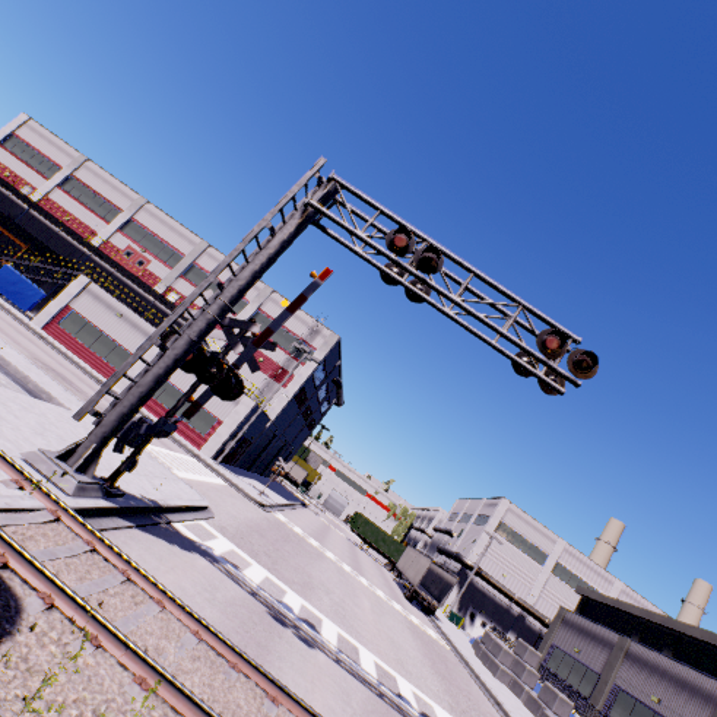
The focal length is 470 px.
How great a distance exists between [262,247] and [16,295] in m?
33.5

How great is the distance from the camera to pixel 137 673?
5578mm

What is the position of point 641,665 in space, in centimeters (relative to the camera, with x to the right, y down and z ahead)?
(1517, 1639, 2399)

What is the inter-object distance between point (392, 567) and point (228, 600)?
52.3 meters

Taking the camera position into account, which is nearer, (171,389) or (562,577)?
(171,389)

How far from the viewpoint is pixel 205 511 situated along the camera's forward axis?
1722 cm

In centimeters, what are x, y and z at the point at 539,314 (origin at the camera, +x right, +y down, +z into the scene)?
(427, -102, 1073)

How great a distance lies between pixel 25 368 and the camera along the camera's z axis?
17.8 metres

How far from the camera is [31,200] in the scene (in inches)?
1747

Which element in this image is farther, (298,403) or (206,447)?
(298,403)

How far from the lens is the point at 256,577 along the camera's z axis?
46.1ft

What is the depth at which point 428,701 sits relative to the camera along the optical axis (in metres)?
14.3

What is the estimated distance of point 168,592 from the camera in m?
7.75

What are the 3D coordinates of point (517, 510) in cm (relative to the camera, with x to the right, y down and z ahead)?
(1960, 1863, 5600)

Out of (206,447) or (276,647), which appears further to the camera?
(206,447)

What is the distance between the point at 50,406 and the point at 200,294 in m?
7.84

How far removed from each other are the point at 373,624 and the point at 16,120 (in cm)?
5924

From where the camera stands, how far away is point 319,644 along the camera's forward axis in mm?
12183

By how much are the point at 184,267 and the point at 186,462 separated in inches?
1021

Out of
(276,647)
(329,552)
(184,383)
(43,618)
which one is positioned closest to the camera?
(43,618)

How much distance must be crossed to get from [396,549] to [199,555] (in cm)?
5116

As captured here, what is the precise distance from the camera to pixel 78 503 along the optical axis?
30.0 feet

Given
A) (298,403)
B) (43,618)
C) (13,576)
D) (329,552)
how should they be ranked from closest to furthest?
1. (43,618)
2. (13,576)
3. (329,552)
4. (298,403)
